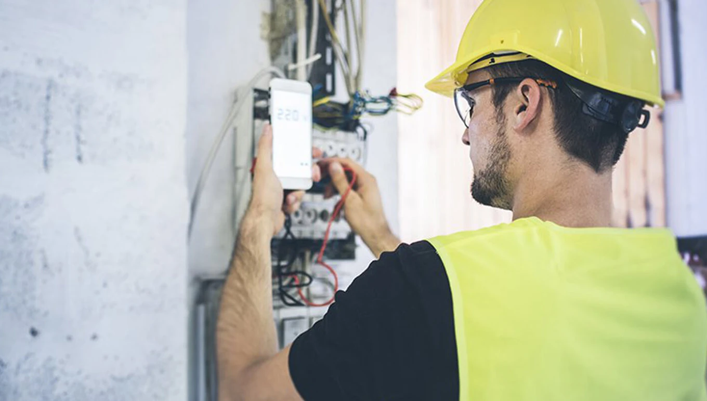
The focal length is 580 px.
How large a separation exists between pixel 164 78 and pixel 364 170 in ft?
1.74

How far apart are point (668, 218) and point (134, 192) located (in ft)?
8.82

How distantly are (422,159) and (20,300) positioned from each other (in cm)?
122

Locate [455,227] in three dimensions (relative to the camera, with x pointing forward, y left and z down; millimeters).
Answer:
(1912, -335, 88)

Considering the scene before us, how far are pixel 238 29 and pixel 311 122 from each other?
29 centimetres

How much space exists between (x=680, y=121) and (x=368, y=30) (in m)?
1.97

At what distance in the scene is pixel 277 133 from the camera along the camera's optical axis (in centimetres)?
121

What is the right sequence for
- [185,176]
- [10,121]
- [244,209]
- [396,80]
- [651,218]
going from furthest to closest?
[651,218] → [396,80] → [244,209] → [185,176] → [10,121]

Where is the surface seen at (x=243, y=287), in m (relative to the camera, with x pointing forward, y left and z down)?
(1.11, 0.21, 0.17)

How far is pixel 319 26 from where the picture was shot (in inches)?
54.5

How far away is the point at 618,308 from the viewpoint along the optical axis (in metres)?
0.73

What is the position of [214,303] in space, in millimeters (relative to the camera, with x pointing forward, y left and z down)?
(1247, 297, 220)

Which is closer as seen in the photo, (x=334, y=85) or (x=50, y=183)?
(x=50, y=183)

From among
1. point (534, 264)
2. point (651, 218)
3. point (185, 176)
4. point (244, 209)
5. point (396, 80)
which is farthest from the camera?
point (651, 218)

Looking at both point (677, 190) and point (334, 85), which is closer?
point (334, 85)

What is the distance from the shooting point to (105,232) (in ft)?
3.03

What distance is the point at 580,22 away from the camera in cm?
90

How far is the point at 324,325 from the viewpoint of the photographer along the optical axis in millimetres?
803

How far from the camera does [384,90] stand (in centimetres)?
163

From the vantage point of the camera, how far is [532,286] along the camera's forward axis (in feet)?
2.29

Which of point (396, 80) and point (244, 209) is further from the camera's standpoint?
point (396, 80)

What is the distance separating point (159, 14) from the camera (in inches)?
39.1

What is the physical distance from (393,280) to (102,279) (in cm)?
48
